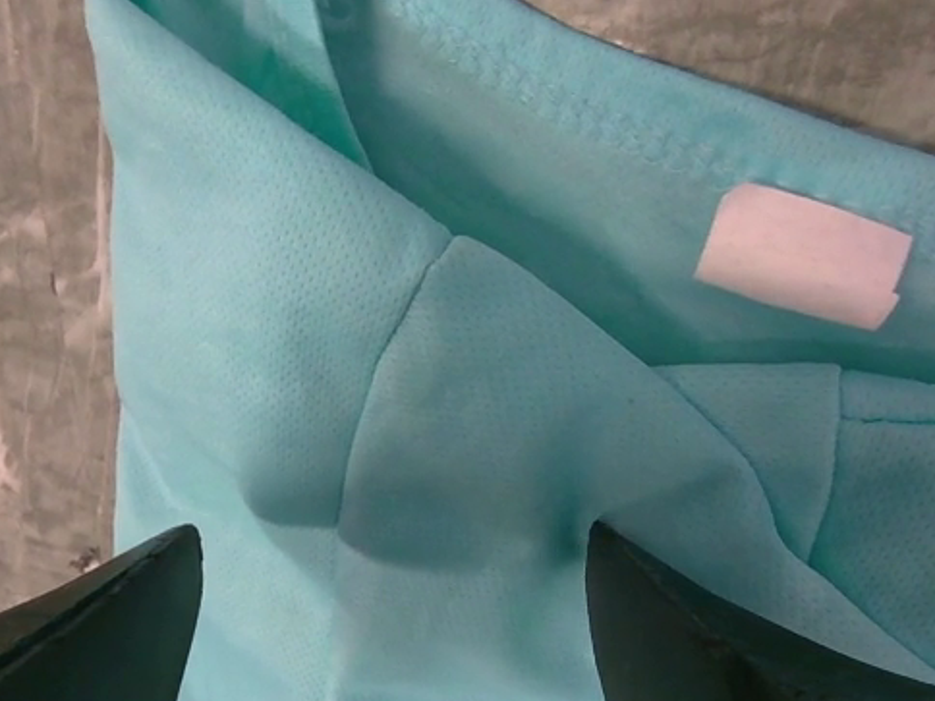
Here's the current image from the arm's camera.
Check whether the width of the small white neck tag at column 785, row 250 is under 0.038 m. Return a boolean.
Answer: True
